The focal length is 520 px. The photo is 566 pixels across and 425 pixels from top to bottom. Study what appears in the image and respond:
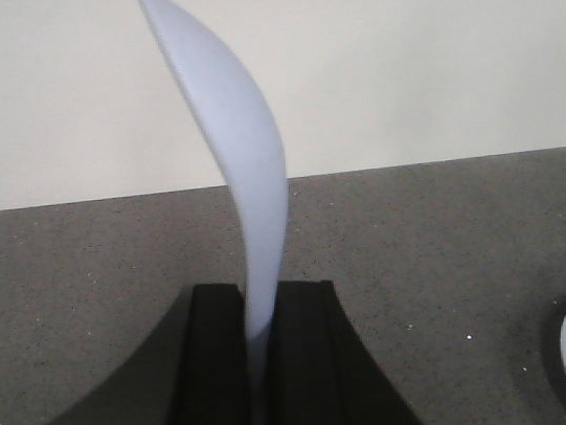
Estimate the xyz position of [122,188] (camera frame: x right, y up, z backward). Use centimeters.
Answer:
(-22.0, 3.2, -70.0)

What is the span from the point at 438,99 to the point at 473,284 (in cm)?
25.9

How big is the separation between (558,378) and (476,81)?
0.384m

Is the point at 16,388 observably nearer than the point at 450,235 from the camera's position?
Yes

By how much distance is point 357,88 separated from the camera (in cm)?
67.5

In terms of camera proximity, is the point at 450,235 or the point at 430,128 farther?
the point at 430,128

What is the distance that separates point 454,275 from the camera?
607 mm

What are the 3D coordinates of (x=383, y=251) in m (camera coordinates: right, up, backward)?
(0.121, -0.047, -0.636)

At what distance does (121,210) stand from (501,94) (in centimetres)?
54.2

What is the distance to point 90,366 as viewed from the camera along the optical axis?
0.508 metres

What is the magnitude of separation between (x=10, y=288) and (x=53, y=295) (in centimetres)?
5.3

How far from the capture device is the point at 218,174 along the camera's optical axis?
717 millimetres

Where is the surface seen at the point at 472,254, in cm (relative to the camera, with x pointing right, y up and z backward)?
(22.4, -5.0, -63.3)

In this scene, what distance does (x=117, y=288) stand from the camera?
58.4cm

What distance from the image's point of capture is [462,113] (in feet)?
2.410

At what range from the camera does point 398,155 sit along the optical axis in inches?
29.91

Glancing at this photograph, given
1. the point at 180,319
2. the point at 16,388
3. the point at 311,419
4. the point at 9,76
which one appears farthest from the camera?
the point at 9,76

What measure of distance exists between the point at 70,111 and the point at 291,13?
0.952 feet

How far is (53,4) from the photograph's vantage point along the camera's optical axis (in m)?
0.536

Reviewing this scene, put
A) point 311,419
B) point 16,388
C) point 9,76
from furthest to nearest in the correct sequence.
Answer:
point 9,76
point 16,388
point 311,419

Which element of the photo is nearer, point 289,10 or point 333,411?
point 333,411

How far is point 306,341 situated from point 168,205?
24.48 inches

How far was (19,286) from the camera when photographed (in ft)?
1.905
